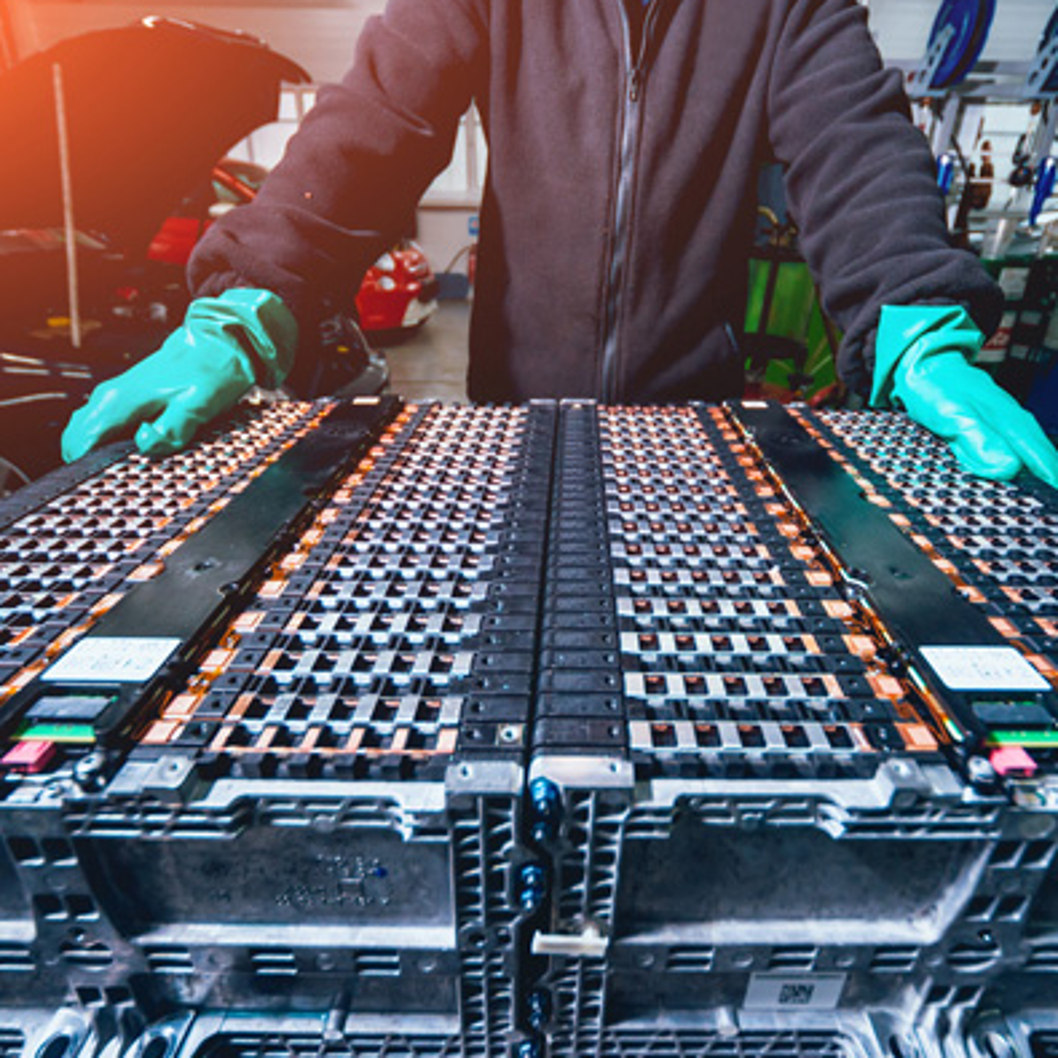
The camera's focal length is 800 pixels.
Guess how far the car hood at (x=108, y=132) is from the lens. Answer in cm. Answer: approx. 135.1 centimeters
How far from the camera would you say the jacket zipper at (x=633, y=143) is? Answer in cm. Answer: approx. 88.6 centimeters
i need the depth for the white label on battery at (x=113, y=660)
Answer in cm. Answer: approx. 42.6 centimeters
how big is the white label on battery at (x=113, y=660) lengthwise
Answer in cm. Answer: approx. 7.6 centimeters
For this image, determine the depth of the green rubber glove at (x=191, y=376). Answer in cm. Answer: approx. 71.3 centimeters
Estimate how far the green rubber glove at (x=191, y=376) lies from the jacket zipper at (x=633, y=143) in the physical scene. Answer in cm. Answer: approx. 52.9 centimeters
